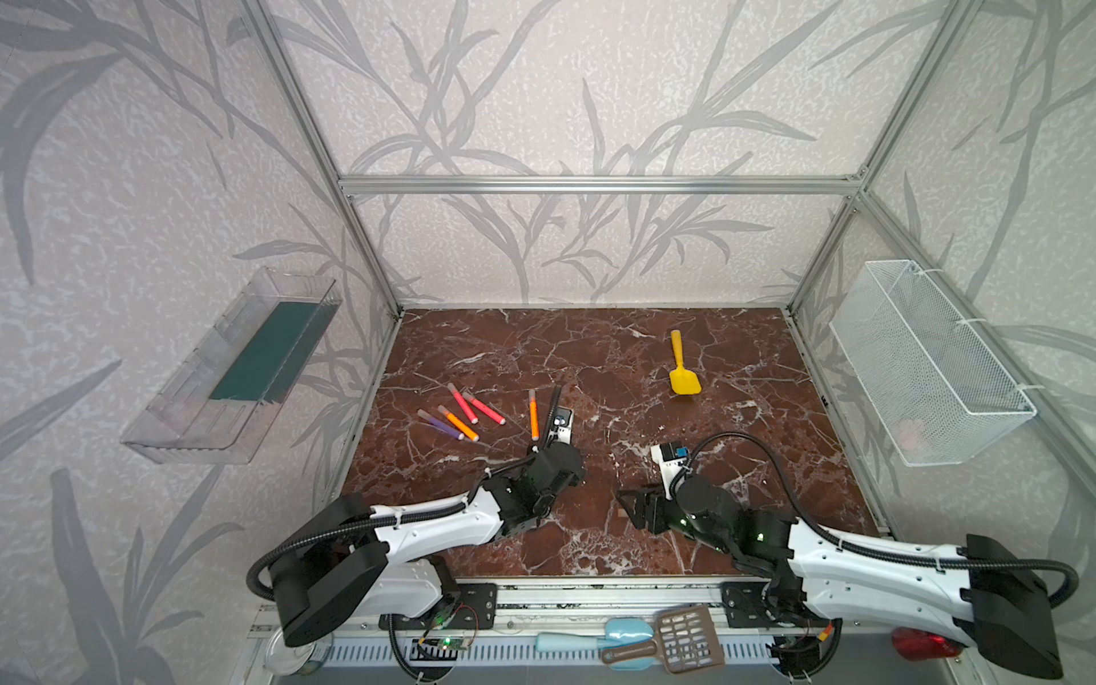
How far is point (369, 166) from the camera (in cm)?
95.0
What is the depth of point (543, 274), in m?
1.196
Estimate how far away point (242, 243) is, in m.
0.719
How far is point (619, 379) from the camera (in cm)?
107.9
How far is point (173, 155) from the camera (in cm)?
59.5
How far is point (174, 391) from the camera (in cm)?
59.8
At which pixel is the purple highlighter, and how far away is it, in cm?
(423, 415), 100.1 cm
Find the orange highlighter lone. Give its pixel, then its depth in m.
(473, 435), 0.965 m
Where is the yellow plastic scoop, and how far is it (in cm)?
(684, 381), 106.0 cm
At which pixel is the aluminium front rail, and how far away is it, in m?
(526, 601), 0.771 m
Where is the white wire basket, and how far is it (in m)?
(931, 409), 0.781 m
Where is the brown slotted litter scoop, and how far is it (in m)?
(688, 640), 0.724 m
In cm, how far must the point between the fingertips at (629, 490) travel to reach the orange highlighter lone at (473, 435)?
38.6
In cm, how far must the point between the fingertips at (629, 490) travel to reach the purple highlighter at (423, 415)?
52.1
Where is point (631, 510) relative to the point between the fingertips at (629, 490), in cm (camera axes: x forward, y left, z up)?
-5.8, 0.5, -1.3
